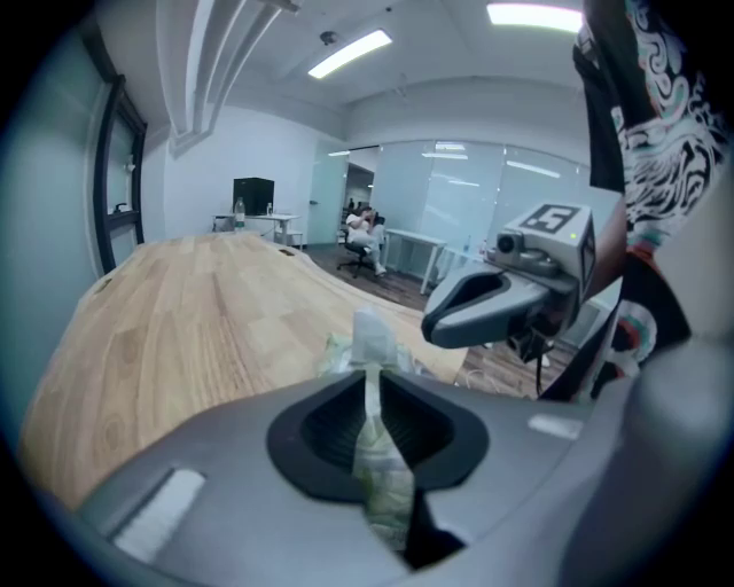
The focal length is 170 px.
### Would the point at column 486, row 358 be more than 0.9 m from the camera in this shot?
Yes

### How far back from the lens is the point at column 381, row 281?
Approximately 2.70 m.

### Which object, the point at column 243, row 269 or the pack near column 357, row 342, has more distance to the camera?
I'd go with the point at column 243, row 269.

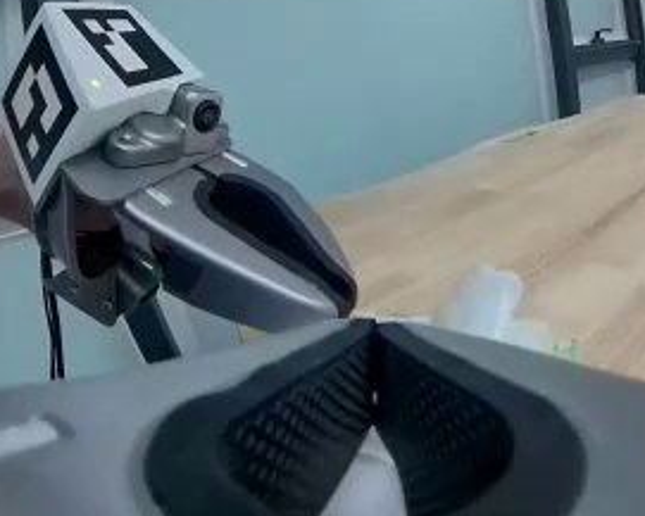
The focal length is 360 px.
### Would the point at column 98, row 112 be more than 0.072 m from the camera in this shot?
Yes

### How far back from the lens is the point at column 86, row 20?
Approximately 0.13 m.

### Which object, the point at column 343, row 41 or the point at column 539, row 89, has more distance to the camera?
I'd go with the point at column 539, row 89.

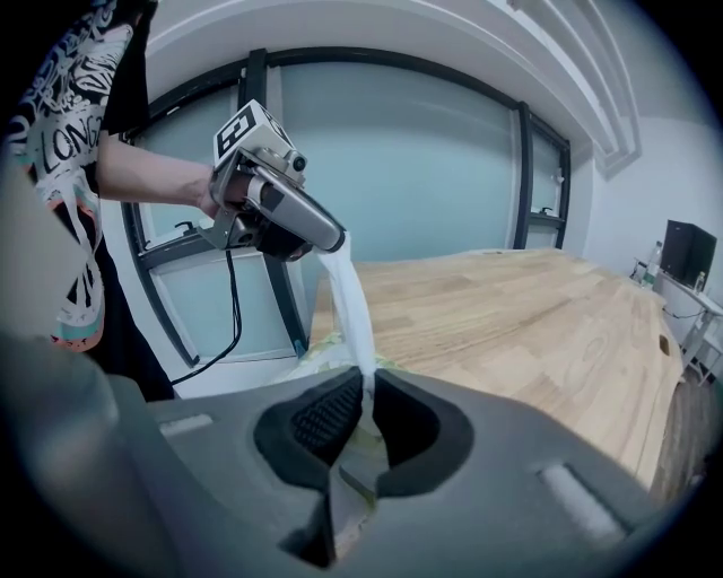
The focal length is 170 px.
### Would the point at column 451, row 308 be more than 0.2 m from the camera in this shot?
Yes

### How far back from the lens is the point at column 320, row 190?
Approximately 0.77 m.

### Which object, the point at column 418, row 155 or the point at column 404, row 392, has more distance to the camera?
I'd go with the point at column 418, row 155.

